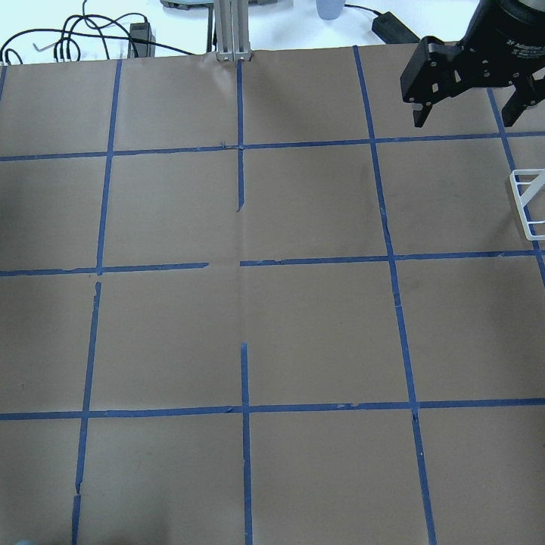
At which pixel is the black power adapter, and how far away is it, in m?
(387, 26), 1.163 m
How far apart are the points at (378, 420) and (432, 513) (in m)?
0.14
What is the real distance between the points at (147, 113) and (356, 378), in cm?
63.1
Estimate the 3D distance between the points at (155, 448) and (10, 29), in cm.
104.3
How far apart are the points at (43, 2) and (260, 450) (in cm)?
116.9
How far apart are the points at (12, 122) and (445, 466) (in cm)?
97.0
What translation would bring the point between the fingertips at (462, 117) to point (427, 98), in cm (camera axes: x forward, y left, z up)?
-4.6, 5.4, 0.5
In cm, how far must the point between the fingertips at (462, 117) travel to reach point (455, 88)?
7.8
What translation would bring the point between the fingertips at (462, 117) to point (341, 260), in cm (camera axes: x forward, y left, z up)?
31.8, 6.1, -14.3
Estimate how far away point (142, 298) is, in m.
0.87
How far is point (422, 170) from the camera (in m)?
0.94
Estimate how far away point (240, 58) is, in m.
1.05
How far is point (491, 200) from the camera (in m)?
0.91
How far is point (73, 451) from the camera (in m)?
0.77
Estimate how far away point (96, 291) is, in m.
0.88
